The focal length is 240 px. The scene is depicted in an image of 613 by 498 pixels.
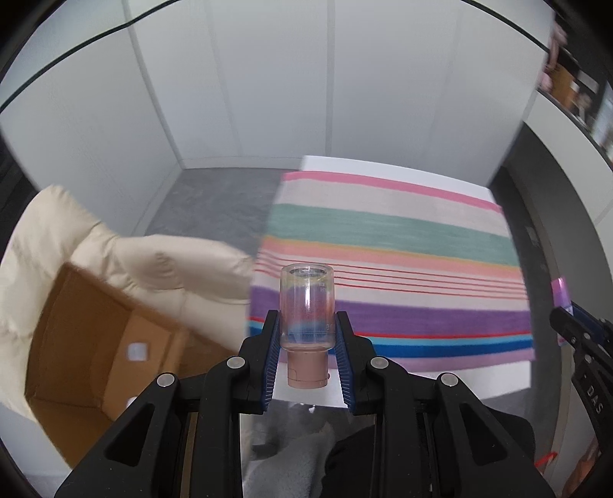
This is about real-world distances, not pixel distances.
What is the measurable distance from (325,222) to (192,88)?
0.990 metres

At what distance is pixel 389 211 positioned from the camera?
471mm

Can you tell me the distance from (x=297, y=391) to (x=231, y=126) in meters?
1.160

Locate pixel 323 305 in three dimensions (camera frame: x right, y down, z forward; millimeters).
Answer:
(9, 23, 116)

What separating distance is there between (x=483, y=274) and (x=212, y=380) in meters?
0.519

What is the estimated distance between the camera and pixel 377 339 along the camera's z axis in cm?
34.6

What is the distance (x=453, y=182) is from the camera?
1.714 ft

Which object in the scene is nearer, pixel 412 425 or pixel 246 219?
pixel 412 425

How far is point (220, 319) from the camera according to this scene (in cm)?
41.2

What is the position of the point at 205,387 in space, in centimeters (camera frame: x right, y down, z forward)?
(-3.1, 4.1, 6.2)

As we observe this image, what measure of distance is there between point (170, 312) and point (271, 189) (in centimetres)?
85.9

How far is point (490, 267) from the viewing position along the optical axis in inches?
15.59

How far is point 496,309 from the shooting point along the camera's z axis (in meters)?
0.350

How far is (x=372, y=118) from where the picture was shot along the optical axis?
865 millimetres

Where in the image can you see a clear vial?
[307,306]

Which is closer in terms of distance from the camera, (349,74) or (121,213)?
(349,74)

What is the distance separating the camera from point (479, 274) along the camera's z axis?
0.391m
